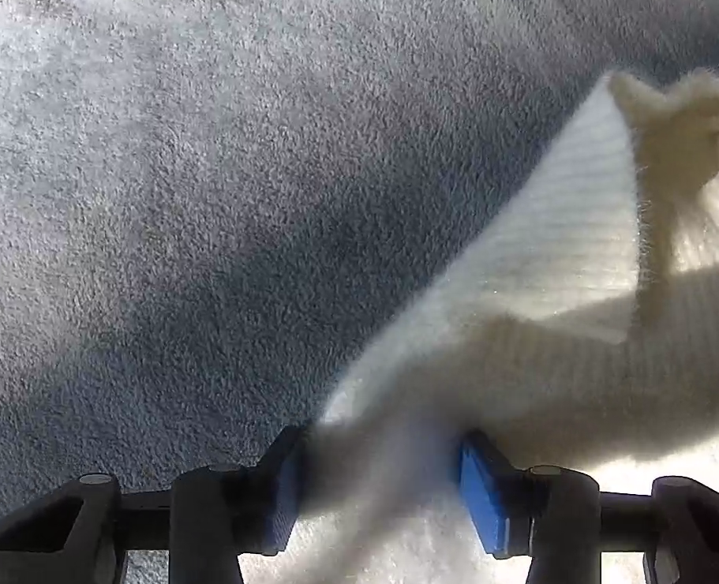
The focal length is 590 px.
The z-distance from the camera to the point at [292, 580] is 13.4 cm.
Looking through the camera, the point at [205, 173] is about 18.1 cm away.
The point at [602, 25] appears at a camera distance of 18.3 cm.
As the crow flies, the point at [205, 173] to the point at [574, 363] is 12.5 cm.
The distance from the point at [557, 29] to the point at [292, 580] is 19.3 cm.
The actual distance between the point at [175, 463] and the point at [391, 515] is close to 6.2 cm.
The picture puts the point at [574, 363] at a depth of 12.2 cm.
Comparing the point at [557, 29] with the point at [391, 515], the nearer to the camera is the point at [391, 515].
